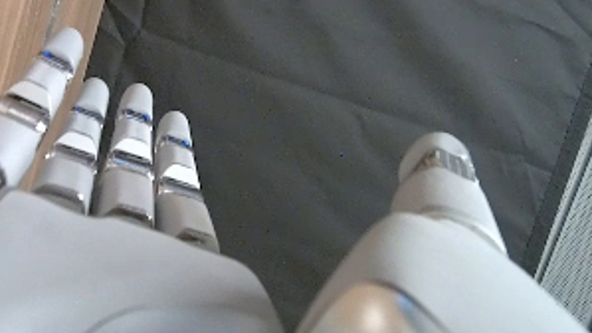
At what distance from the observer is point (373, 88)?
0.751 m

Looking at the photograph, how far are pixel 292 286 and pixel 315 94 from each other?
0.297 metres

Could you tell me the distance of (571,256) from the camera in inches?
66.97

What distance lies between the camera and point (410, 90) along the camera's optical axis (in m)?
0.774

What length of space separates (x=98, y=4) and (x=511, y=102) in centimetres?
68.7

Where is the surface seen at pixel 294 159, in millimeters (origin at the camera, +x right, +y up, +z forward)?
(-9, 13, 730)

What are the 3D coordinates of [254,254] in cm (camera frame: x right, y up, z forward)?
(-7.4, -13.1, 74.5)

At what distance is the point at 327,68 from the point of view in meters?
0.717

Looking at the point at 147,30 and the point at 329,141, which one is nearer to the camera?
the point at 147,30

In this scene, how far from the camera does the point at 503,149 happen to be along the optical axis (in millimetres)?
856

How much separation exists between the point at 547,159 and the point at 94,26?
781 millimetres

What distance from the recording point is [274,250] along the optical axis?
0.755 m

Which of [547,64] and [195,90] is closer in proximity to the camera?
[195,90]

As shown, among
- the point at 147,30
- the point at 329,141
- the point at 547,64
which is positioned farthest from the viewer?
the point at 547,64

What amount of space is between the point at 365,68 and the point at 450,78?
0.147m

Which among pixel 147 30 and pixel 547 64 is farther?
pixel 547 64

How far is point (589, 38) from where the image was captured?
2.852ft

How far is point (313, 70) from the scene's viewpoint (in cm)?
71.0

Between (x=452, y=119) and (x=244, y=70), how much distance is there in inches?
14.10

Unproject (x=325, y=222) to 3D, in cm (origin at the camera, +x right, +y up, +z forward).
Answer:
(3.9, -8.2, 77.3)

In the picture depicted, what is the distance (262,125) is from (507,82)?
41.9cm

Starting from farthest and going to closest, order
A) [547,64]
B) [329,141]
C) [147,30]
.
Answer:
[547,64]
[329,141]
[147,30]

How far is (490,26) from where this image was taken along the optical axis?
0.800 meters
